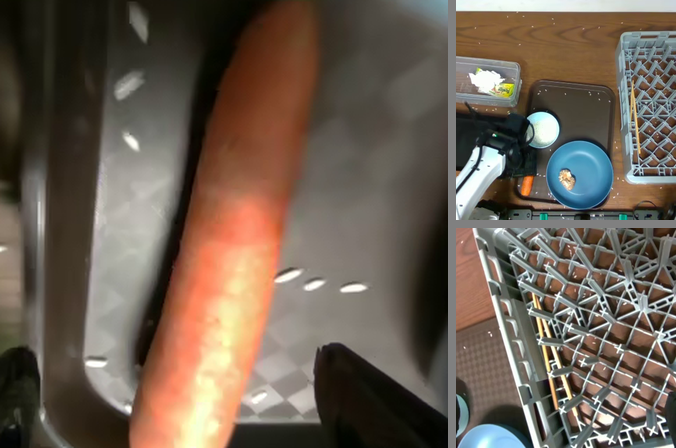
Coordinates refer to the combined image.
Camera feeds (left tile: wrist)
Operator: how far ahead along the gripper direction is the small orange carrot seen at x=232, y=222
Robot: 1.6 centimetres.
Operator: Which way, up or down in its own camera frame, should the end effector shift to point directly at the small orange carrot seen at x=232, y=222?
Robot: Up.
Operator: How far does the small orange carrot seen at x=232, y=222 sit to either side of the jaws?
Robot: Right 1.3 centimetres.
